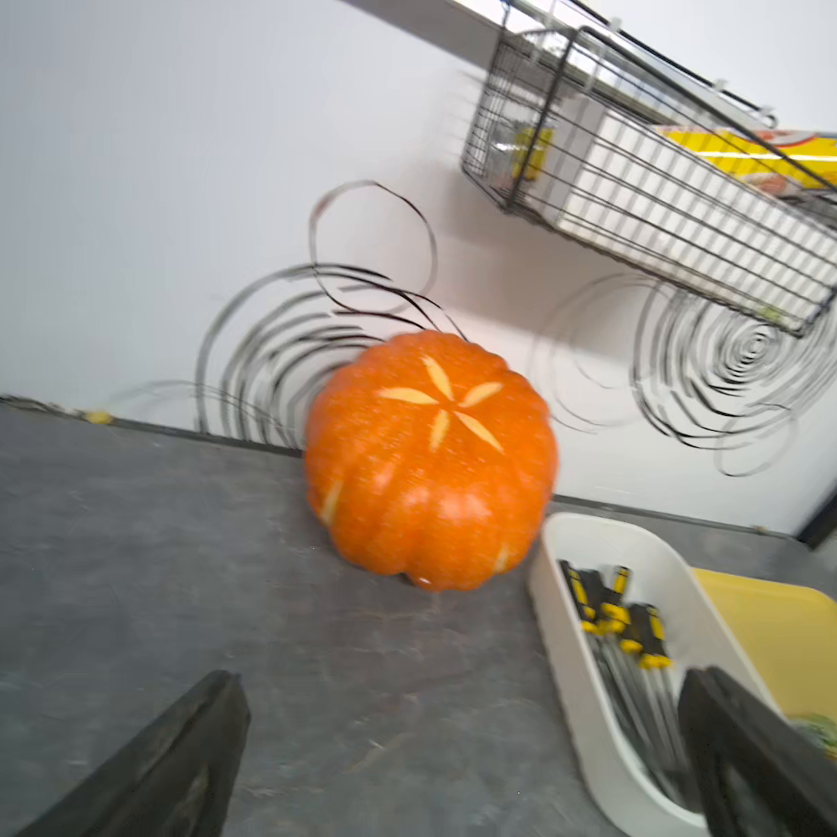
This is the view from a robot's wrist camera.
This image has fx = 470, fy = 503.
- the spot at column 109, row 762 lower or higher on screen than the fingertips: lower
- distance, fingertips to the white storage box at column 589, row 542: 42.2 cm
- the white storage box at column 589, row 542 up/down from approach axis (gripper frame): down 23.7 cm
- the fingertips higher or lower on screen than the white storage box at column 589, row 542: lower
